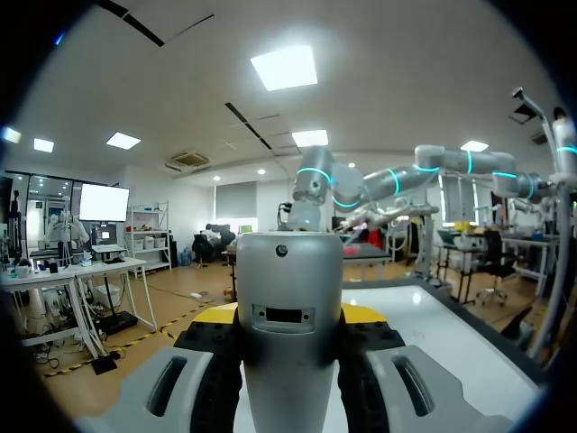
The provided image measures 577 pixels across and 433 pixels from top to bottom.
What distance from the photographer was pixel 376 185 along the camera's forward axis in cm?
59.5

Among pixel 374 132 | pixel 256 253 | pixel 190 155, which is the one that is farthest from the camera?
pixel 190 155

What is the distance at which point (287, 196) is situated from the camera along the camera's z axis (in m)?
5.47

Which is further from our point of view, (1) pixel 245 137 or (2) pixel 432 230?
(1) pixel 245 137

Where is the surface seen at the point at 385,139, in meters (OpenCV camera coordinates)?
(1.779, -1.622, 3.123)

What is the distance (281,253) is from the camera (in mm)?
74

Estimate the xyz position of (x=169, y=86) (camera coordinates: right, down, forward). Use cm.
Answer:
(-139.8, -156.0, 139.8)

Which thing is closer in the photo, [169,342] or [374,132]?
[169,342]

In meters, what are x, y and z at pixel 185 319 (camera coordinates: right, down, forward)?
(-1.246, 1.113, 1.749)

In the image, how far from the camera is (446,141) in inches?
104.83

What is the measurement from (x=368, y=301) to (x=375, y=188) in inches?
15.55

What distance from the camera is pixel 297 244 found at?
2.91 inches

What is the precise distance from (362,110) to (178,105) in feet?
8.36

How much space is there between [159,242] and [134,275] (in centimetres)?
110.0

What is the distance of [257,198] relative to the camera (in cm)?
560.0

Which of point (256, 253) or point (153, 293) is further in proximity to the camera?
point (153, 293)

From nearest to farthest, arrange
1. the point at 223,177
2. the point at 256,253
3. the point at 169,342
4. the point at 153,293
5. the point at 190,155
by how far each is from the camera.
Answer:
the point at 256,253 < the point at 169,342 < the point at 153,293 < the point at 190,155 < the point at 223,177

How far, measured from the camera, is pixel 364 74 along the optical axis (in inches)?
60.20

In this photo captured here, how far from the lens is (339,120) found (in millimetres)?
2628

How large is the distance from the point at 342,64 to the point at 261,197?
4499 mm

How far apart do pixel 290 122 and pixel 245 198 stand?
3.38 m

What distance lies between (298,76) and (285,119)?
41.71 inches

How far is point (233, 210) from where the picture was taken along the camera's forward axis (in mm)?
5701
